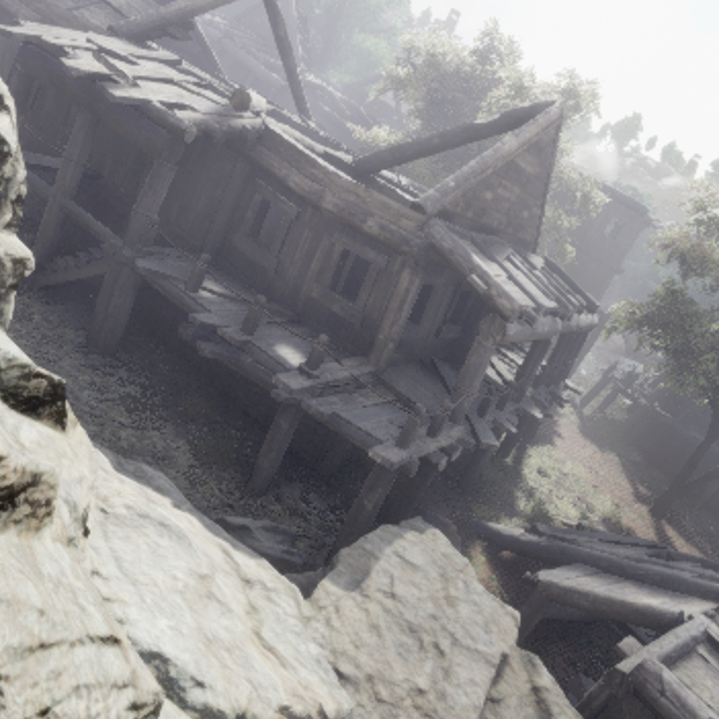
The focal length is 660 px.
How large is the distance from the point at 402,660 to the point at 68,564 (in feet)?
19.8

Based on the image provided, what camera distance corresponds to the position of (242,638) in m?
6.62

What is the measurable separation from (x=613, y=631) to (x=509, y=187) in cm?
1079

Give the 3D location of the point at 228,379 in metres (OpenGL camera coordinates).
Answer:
(-3.09, -0.57, -15.42)

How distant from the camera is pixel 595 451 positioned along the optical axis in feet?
93.1

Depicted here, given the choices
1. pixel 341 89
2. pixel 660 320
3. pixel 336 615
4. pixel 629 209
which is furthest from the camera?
pixel 341 89

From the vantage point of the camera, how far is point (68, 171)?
14367 mm

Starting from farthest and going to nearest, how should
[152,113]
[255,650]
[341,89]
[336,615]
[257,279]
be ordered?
[341,89], [257,279], [152,113], [336,615], [255,650]

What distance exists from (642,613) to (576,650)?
3391mm

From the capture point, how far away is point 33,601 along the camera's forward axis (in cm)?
226

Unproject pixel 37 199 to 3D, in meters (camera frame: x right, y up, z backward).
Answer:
(-8.59, 4.10, -18.14)

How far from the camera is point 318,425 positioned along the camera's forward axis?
14.4 meters

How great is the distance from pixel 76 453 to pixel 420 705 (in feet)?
17.2

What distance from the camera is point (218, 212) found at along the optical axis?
15276 mm

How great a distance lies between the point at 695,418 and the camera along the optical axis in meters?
31.8

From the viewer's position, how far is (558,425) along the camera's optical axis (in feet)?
95.0

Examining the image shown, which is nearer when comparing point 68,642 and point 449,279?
point 68,642

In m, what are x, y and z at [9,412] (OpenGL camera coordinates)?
(-2.02, -0.32, -3.73)

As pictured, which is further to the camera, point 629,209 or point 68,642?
point 629,209

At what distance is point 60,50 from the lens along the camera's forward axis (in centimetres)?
1404

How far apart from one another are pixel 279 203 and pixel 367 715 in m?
10.8

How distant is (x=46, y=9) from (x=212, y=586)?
16650mm
